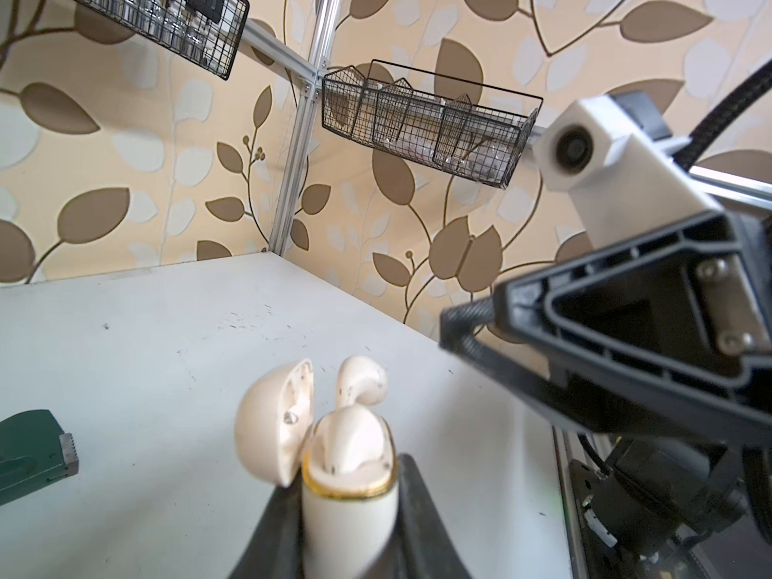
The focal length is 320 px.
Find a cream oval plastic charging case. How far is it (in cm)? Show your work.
Location: (347, 449)
Edges: (235, 434), (387, 425)
Span in the image = √((387 − 235)² + (434 − 425)²) = 152 px
True span ≈ 3.9 cm
Distance = focal length × true span ÷ span in the image = 320 × 3.9 ÷ 152 = 8.2 cm
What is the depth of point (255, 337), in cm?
48.5
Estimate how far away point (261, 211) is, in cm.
80.3
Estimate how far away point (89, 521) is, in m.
0.23
